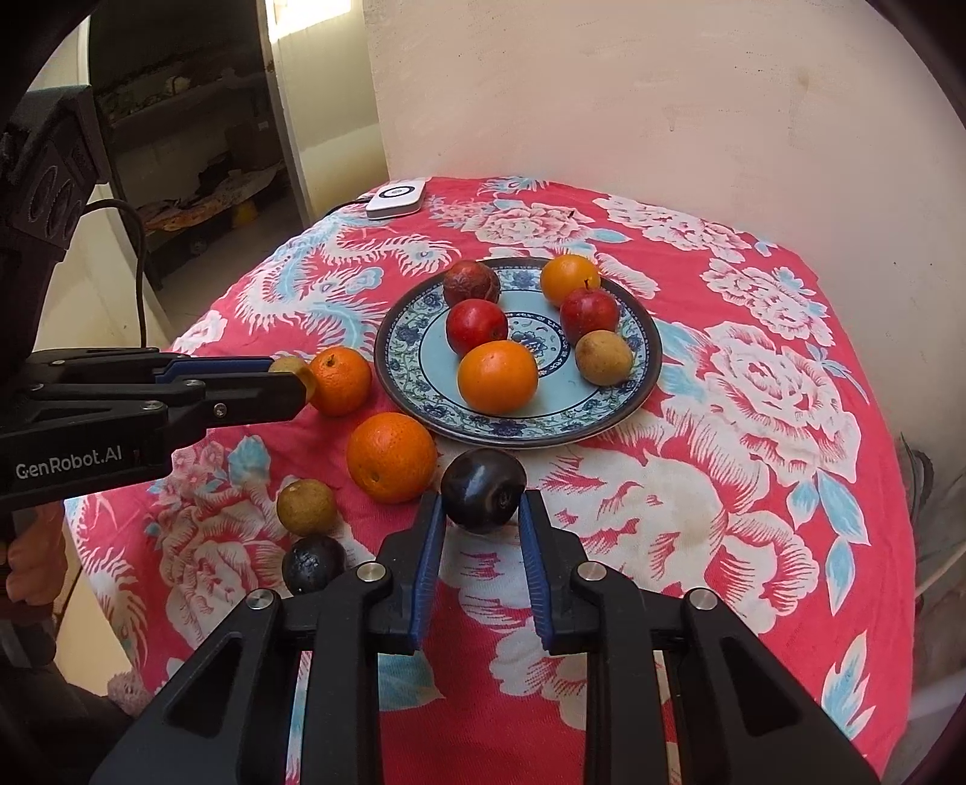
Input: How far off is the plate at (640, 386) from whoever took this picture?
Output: Roughly 0.159 meters.
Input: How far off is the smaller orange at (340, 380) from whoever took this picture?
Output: Roughly 0.161 meters.
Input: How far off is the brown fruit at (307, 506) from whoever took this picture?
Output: Roughly 0.125 meters.
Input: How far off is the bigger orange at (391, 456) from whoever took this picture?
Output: Roughly 0.126 meters.
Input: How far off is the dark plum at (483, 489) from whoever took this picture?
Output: Roughly 0.110 meters.
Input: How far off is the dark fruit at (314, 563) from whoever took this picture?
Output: Roughly 0.111 meters.
